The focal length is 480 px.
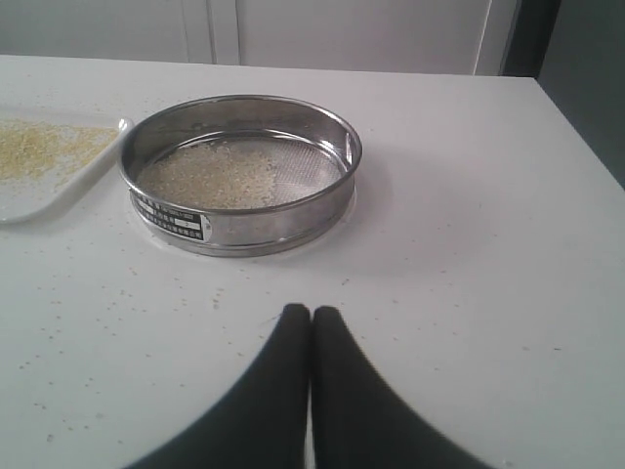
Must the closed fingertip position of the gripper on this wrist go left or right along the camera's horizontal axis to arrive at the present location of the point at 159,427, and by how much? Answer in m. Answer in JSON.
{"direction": "left", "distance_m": 0.080}

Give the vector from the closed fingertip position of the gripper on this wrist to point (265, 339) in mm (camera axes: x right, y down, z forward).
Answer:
(-29, 49, 184)

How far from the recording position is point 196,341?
0.992 feet

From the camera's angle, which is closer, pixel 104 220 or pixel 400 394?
pixel 400 394

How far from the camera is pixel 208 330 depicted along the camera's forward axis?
310mm

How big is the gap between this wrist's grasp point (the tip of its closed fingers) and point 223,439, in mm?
57

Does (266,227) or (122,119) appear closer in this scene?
(266,227)

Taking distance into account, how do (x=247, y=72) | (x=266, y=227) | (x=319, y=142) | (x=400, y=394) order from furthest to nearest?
(x=247, y=72)
(x=319, y=142)
(x=266, y=227)
(x=400, y=394)

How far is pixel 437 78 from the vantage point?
2.179ft

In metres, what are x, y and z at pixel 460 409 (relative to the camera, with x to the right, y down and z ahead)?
(0.082, 0.109, 0.267)

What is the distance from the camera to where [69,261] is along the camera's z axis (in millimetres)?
363

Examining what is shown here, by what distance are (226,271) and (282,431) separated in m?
0.29

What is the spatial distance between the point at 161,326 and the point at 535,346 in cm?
23.7

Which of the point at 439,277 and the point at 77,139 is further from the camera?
the point at 77,139

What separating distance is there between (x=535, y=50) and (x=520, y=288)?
547mm

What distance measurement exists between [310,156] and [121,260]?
8.10 inches

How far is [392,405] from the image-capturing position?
7.5 centimetres

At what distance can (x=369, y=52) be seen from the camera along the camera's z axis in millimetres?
824

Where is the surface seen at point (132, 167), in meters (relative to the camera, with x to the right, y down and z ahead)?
(-0.154, -0.037, 0.416)

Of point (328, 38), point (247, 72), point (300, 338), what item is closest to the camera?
point (300, 338)

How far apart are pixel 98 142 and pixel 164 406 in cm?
33.5

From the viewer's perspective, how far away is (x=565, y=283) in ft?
1.14

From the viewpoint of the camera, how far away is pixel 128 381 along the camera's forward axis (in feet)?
0.92

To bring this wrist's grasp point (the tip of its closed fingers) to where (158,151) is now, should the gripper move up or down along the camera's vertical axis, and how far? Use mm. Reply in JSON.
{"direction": "up", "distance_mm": 88}

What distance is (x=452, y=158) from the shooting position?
0.49m

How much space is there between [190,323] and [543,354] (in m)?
0.22

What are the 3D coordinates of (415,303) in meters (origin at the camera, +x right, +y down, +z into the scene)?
(0.071, 0.063, 0.329)
